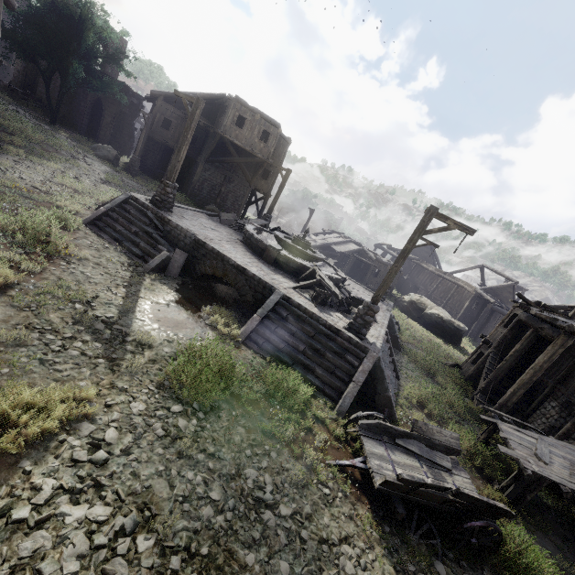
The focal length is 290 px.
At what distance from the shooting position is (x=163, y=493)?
4287 mm

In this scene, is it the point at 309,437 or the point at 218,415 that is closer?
the point at 218,415

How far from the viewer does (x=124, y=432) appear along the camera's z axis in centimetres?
482

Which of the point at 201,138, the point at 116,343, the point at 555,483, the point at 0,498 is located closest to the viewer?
the point at 0,498

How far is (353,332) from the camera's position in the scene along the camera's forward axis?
1005cm

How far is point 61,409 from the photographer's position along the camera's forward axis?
14.9 feet

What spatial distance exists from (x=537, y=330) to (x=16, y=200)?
71.0 ft

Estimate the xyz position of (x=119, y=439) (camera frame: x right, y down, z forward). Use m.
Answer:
(-2.69, 2.43, 4.68)

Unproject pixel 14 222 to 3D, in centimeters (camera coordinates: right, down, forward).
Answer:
(-797, -189, 850)

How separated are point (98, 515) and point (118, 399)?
6.43 feet

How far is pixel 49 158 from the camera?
1717 cm

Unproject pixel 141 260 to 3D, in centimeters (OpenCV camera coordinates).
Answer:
(-544, -101, 1087)

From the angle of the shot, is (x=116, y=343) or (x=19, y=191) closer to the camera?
(x=116, y=343)

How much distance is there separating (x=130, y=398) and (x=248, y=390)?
2655 millimetres

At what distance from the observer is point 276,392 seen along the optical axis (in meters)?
7.66

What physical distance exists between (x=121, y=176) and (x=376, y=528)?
2500 centimetres

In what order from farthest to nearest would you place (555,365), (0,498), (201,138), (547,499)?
(201,138) → (555,365) → (547,499) → (0,498)

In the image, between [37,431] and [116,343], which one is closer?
[37,431]

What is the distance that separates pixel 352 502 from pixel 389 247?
41.4 metres

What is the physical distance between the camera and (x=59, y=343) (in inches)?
225

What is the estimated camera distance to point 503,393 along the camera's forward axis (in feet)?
53.4

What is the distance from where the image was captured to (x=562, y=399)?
478 inches

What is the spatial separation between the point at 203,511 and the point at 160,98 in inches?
1195
